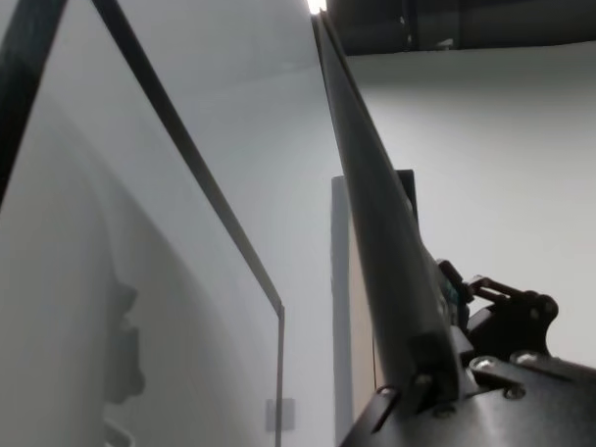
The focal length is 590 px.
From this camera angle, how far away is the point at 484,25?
7.028ft

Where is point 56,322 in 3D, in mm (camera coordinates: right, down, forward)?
(-64, 26, 158)

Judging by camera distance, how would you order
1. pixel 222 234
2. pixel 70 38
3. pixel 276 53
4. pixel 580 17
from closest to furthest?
pixel 70 38, pixel 222 234, pixel 276 53, pixel 580 17

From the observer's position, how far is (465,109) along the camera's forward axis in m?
2.092

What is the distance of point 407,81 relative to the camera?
217.0 centimetres

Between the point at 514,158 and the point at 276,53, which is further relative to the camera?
the point at 514,158

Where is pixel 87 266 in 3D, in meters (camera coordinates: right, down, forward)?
(-0.062, 0.013, 0.176)

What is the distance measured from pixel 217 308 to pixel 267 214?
132mm

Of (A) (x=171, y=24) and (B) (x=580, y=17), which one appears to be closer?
(A) (x=171, y=24)

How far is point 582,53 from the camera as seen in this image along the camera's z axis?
2175 millimetres

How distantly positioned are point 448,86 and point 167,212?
2057 mm

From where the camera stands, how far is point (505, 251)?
1.826 metres

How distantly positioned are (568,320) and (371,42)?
1.187 metres

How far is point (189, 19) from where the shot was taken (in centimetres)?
28.1

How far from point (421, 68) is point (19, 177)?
2.185 metres

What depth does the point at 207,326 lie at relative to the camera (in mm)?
271

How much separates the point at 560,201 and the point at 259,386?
5.794 ft

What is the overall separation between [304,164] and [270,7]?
16.3cm

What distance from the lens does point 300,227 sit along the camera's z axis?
0.539m

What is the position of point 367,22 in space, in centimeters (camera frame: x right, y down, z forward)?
(24.8, -72.4, 215.0)

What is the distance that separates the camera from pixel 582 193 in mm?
1892

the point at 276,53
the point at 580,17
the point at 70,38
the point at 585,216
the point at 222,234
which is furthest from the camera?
the point at 580,17

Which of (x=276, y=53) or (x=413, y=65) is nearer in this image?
(x=276, y=53)
